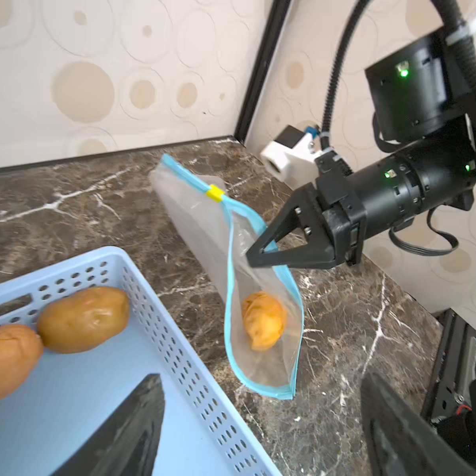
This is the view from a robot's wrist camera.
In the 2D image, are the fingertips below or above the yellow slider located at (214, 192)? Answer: Below
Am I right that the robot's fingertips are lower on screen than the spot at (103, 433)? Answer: No
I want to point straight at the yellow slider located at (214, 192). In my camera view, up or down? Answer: Up
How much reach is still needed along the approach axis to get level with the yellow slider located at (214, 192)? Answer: 0.176 m
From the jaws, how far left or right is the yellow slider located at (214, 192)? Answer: 0.044 m left
